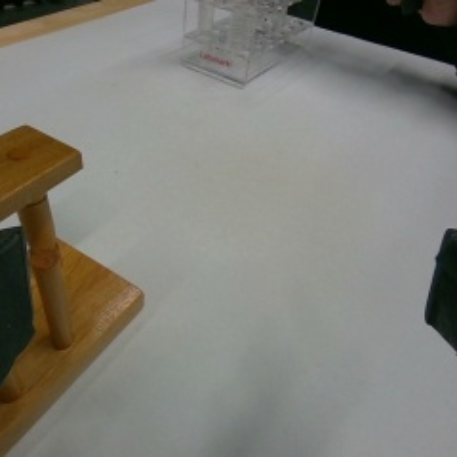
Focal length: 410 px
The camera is 7.3 in above the table.
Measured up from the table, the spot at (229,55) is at 0.9 in.
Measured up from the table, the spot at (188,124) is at 0.0 in.
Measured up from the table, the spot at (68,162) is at 3.3 in.
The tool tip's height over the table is 4.1 in.
